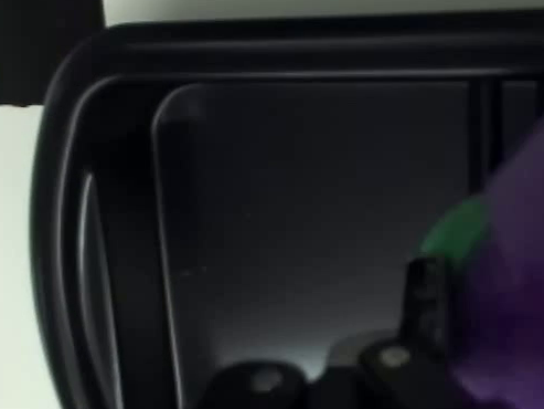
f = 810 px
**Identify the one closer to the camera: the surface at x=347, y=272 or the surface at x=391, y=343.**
The surface at x=391, y=343.

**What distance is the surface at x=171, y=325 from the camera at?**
27.1 centimetres.

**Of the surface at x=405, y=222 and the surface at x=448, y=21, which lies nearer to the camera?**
The surface at x=448, y=21.

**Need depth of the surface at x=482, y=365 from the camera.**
15.0 centimetres.

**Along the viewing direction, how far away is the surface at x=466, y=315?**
15.3 centimetres.

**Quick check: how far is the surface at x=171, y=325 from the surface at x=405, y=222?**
8.9 centimetres.

